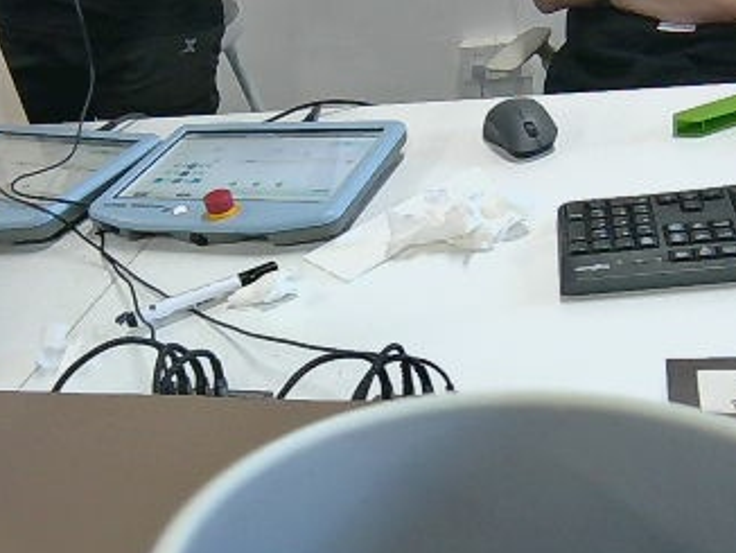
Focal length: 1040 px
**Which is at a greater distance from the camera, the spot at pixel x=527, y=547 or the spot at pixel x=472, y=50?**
spot at pixel x=472, y=50

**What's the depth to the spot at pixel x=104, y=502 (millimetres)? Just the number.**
589

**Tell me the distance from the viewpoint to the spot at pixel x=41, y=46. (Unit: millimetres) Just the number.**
1645

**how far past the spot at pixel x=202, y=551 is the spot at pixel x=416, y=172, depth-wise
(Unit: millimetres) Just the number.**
982

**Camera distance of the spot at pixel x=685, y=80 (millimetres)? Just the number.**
1472

